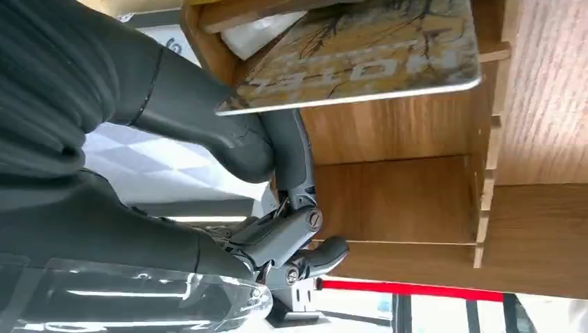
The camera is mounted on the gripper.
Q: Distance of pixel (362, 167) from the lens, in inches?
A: The depth of pixel (362, 167) is 8.6 inches.
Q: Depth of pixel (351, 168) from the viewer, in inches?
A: In camera coordinates, pixel (351, 168) has a depth of 8.8 inches.
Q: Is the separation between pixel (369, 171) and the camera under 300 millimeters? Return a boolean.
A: True
